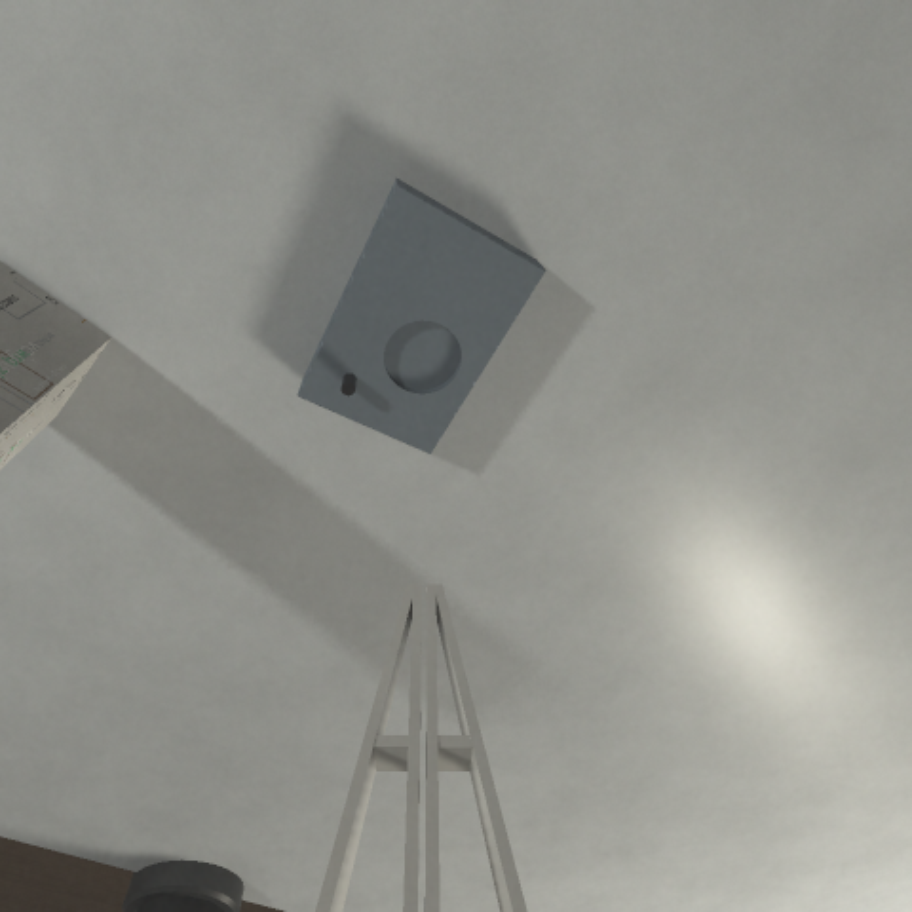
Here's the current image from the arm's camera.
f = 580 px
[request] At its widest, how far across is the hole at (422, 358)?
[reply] 1.2 in
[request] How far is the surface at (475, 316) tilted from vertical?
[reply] 90 deg
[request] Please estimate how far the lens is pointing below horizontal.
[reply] 58 deg
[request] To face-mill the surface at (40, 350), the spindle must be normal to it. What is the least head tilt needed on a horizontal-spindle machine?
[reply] 0 deg
